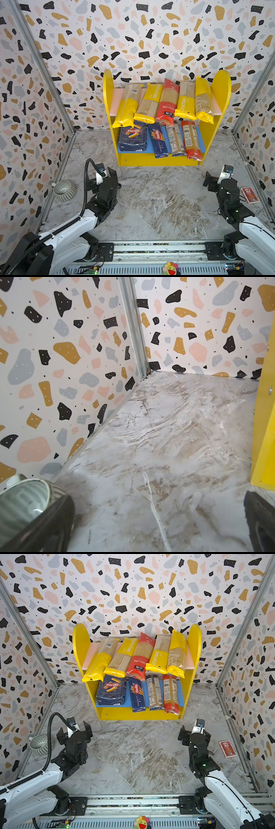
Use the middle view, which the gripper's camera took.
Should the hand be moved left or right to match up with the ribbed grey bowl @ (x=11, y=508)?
left
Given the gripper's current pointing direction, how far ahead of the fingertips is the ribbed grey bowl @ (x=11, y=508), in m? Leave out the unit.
0.092
